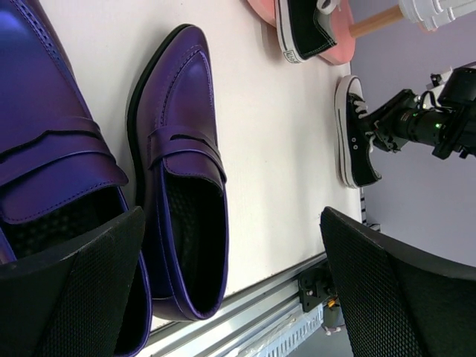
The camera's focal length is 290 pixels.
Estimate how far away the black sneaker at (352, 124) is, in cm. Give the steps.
True span ≈ 24.1 cm
Opposite edges: (345, 78), (363, 186)
Apparent span = √((363 - 345)² + (186 - 78)²) = 109 px
Depth = focal length × true span / apparent span = 290 × 24.1 / 109 = 64.1 cm
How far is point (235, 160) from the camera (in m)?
0.42
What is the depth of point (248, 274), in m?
0.42
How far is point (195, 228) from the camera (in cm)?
30.4
